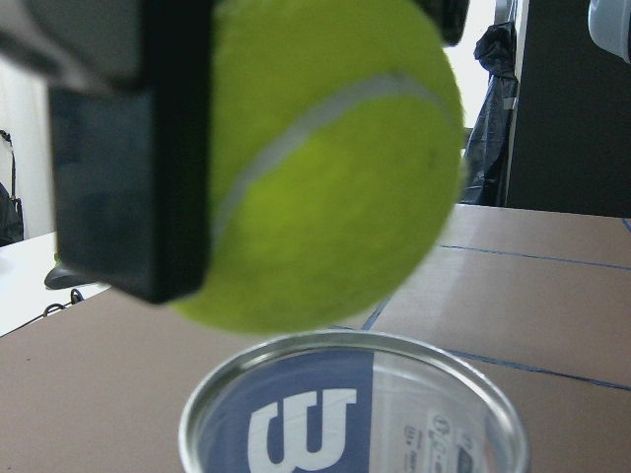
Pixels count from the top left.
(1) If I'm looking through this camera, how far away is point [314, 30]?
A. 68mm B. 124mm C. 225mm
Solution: A
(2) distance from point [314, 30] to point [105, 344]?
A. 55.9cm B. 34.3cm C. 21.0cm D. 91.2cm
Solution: A
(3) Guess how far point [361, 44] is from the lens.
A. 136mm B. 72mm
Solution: B
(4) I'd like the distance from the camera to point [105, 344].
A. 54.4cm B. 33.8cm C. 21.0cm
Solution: A
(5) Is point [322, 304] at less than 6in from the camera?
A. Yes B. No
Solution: A
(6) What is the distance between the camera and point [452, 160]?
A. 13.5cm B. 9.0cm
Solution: B
